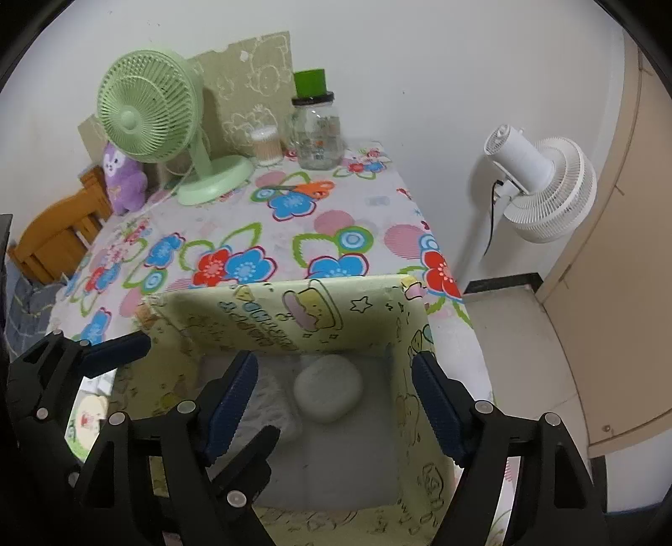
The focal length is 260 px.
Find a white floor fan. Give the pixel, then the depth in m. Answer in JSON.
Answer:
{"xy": [542, 189], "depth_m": 0.402}

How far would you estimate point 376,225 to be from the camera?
32.9 centimetres

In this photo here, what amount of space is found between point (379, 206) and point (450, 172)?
1.304 ft

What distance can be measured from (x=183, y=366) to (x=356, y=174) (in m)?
0.386

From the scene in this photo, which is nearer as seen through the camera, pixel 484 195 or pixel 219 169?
pixel 219 169

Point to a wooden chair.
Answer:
[55,244]

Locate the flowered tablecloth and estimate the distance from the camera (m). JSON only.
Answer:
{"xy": [294, 235], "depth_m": 0.330}

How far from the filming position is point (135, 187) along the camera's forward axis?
1.407ft

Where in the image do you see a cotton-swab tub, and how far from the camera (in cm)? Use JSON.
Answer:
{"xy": [265, 145], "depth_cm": 44.6}

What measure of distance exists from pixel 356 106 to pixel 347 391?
0.548 metres

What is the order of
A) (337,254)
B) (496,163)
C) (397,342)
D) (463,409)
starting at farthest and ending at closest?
1. (496,163)
2. (337,254)
3. (397,342)
4. (463,409)

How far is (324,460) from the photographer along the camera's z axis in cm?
16.3

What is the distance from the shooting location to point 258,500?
0.143 m

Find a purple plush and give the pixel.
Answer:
[122,177]

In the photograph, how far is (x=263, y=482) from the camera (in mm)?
70

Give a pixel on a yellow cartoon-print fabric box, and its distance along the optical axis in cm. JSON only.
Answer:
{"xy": [294, 319], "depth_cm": 17.1}

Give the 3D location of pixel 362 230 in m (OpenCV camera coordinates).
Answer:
(0.036, -0.073, 0.325)

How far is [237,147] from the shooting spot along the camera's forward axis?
1.658 feet

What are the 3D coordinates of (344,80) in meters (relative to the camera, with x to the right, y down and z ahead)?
(0.021, -0.430, 0.410)

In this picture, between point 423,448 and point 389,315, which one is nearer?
point 423,448

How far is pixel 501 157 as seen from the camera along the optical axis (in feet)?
1.322

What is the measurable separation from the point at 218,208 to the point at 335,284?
1.131 feet

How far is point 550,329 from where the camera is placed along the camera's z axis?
919mm
